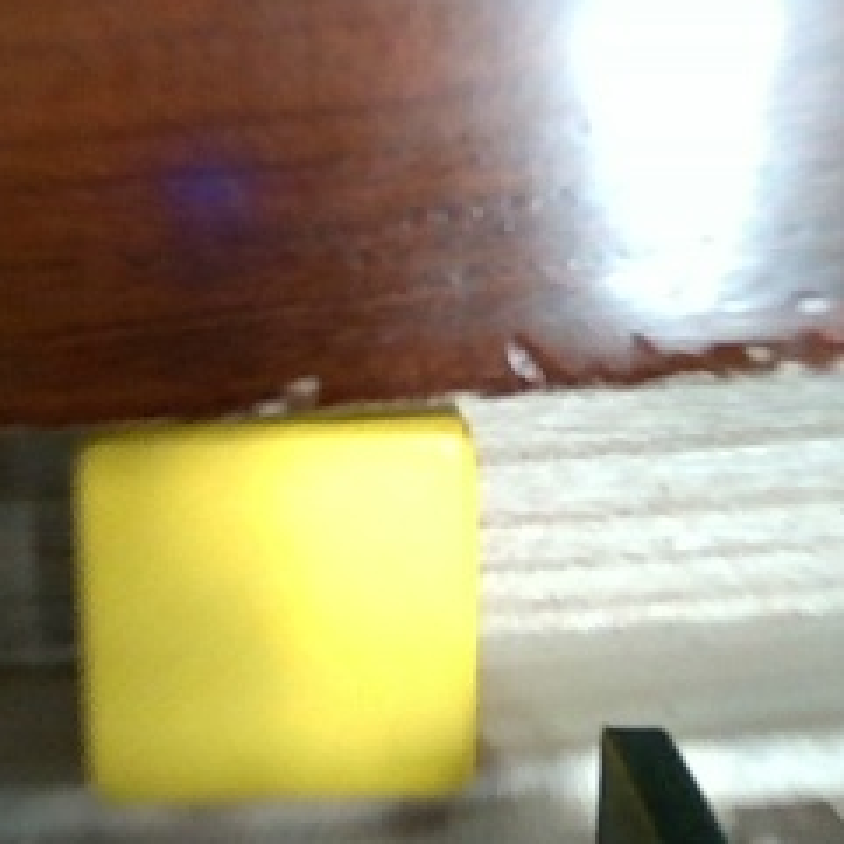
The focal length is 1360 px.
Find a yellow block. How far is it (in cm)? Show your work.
Position in the image: (278, 607)
Edges: (74, 613), (480, 601)
Size in the image = √((480 - 74)² + (613 - 601)²) = 406 px
Actual size ≈ 5.1 cm
Depth = focal length × actual size / size in the image = 1360 × 5.1 / 406 = 17.1 cm
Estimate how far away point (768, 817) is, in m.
0.177
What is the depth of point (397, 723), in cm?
17.1
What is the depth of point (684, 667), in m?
0.205
